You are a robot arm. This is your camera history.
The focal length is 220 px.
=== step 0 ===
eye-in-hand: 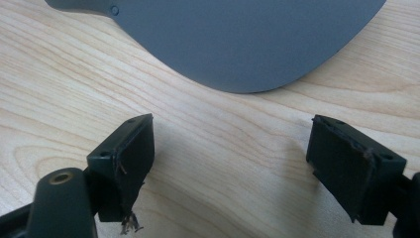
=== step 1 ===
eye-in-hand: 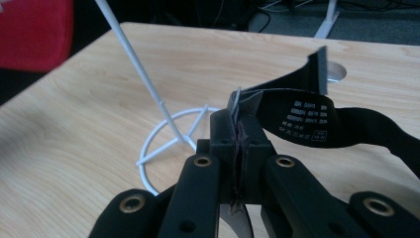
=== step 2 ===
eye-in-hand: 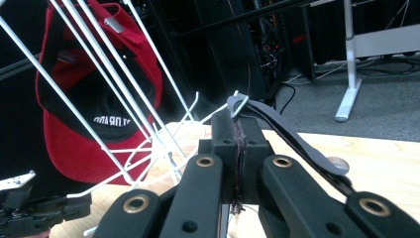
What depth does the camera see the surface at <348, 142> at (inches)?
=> Around 16.1 in.
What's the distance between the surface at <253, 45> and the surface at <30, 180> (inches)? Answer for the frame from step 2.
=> Around 56.4 in.
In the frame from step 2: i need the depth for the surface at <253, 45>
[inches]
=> Around 59.1 in.
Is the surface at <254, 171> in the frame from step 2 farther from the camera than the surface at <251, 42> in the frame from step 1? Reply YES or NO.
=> NO.
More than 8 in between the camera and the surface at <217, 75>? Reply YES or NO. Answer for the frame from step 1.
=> YES.
